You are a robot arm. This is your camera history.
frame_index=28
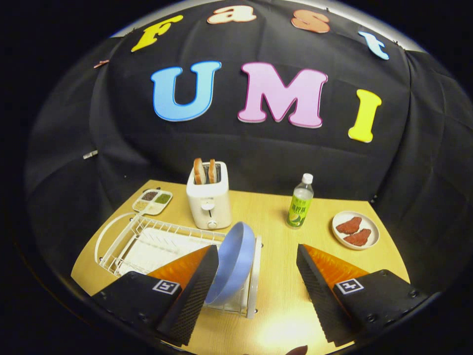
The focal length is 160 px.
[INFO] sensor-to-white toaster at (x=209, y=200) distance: 41.5 cm
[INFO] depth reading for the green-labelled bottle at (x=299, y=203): 42.6 cm
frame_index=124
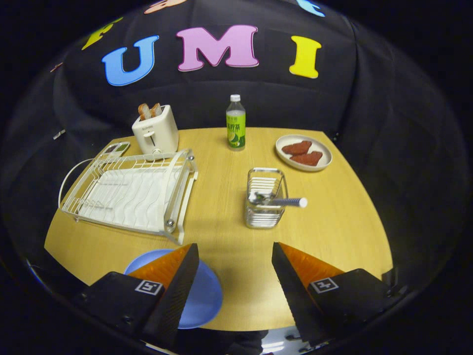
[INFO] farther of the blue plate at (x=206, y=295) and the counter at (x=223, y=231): The counter
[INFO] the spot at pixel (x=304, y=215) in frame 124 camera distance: 34.1 cm
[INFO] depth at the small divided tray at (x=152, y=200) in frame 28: 57.6 cm
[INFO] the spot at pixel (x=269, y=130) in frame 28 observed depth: 60.6 cm
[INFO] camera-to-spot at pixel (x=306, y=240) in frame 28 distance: 42.9 cm
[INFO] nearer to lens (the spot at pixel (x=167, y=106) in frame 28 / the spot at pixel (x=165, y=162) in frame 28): The spot at pixel (x=167, y=106) in frame 28
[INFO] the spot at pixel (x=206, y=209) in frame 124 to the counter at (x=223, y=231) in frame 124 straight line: 7.9 cm
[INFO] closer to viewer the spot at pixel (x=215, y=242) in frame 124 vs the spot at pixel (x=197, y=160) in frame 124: The spot at pixel (x=215, y=242) in frame 124
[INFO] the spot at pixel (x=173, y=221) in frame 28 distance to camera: 50.7 cm
